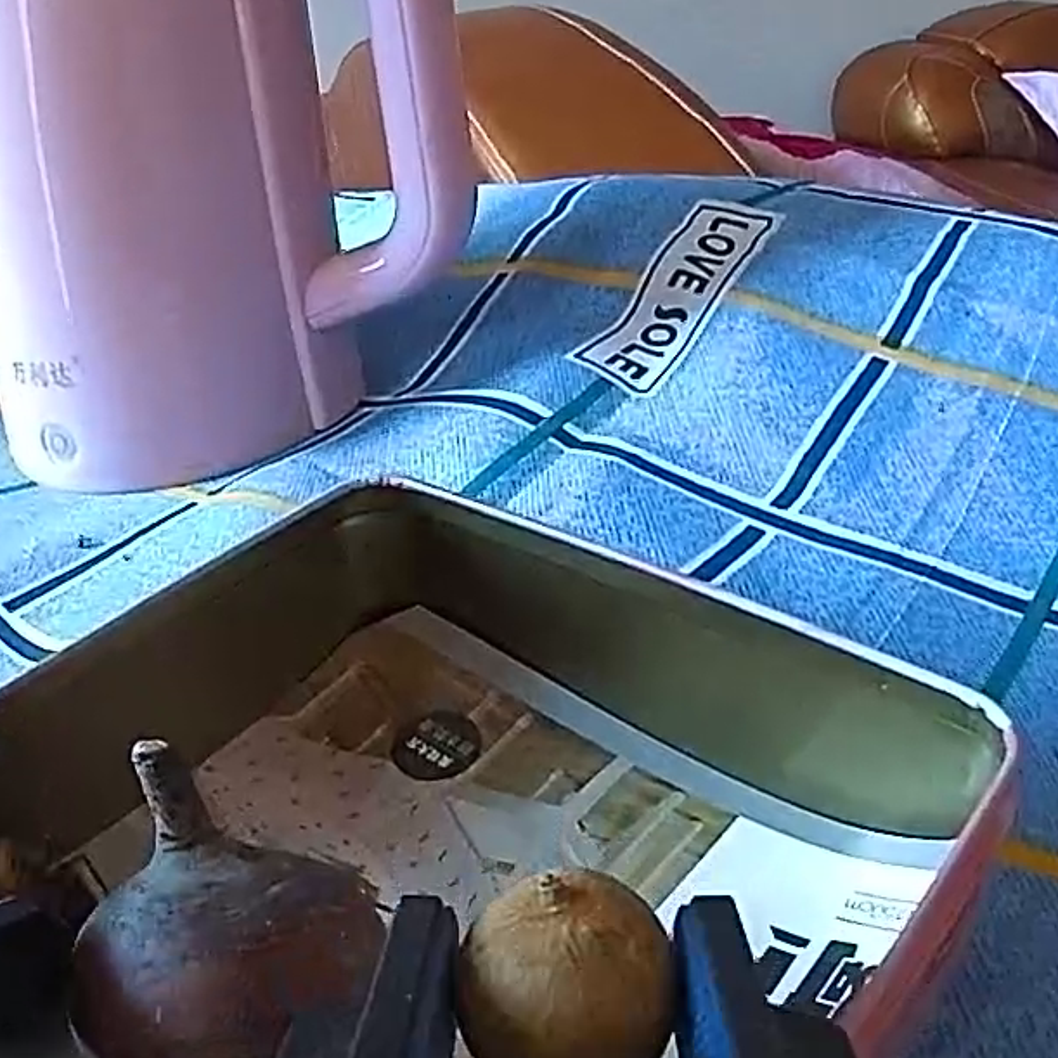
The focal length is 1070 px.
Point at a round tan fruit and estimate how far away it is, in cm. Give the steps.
Position in the image: (563, 984)
Edges: (456, 989), (674, 989)
Size in pixels = 674 - 456 = 218 px
Actual size: about 2.3 cm
Distance = focal length * actual size / size in pixels = 1070 * 2.3 / 218 = 11.3 cm
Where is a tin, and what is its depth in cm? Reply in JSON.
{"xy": [681, 638], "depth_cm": 19.4}
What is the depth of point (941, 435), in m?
0.291
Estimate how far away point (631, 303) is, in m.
0.359
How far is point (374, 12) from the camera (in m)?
0.265
